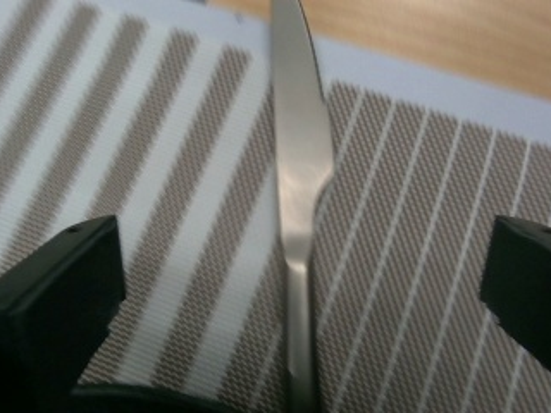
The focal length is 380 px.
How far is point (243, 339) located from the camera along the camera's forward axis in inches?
5.09

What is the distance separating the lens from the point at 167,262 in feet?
0.440

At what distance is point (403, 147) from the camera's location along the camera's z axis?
5.64 inches

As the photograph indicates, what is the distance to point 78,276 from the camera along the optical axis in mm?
71

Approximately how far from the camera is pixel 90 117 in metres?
0.145

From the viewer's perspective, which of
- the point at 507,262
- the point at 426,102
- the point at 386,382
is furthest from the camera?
the point at 426,102

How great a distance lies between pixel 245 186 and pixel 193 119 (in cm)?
3.4

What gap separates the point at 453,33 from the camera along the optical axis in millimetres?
156

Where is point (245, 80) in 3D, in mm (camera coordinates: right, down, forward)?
(-12, -50, 149)

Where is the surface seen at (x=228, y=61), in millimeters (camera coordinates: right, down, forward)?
(-19, -59, 150)

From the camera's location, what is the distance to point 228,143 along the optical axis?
0.470ft

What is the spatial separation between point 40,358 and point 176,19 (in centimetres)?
13.9

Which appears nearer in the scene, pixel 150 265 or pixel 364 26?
pixel 150 265

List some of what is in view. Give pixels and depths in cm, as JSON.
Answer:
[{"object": "metal knife", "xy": [298, 172], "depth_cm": 14.0}]

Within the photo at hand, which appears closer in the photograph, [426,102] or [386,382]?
[386,382]

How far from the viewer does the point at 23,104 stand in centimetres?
14.6

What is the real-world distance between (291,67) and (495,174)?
8.7cm

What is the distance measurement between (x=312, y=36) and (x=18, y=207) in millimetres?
133
